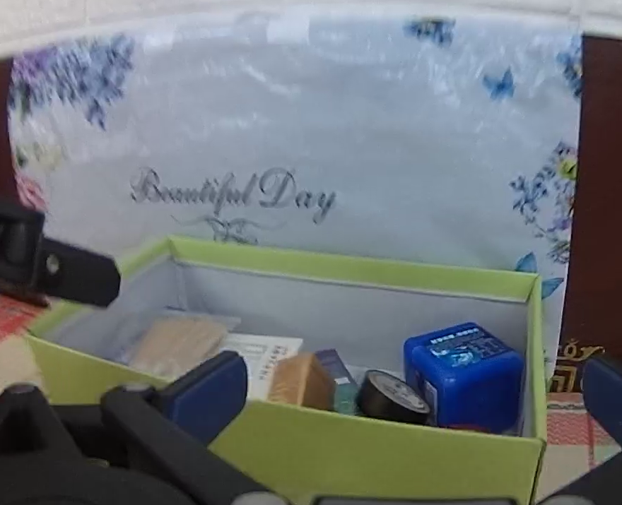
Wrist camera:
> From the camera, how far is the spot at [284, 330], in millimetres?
About 388 millimetres.
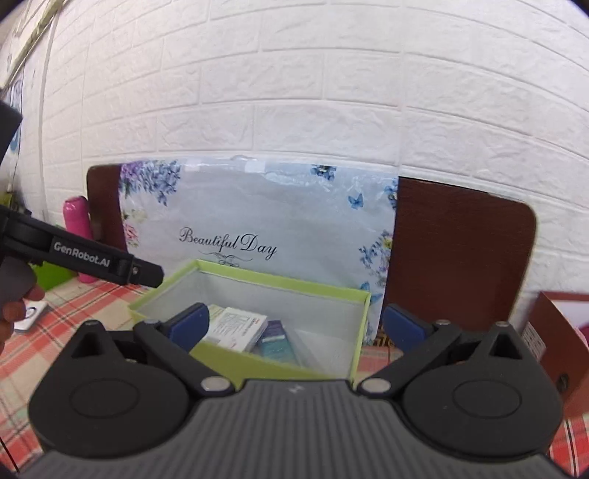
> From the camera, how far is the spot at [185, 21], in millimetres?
About 336 millimetres.
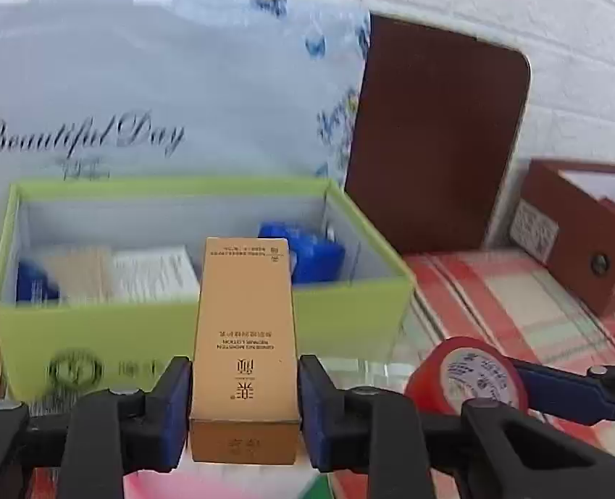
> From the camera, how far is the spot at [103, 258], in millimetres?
About 393 millimetres.
